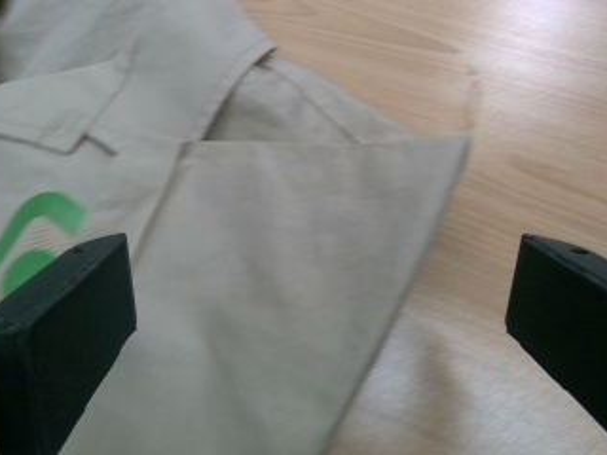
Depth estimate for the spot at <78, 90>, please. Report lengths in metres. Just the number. 0.18
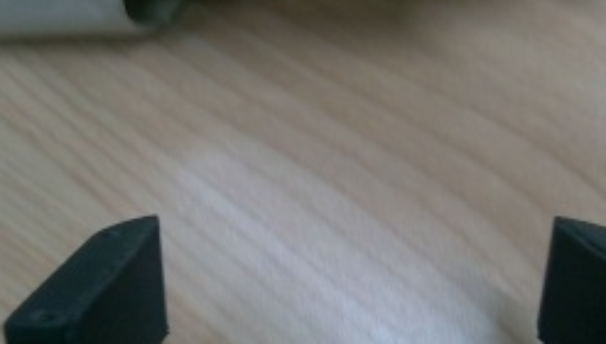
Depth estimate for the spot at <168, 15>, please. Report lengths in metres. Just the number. 0.16
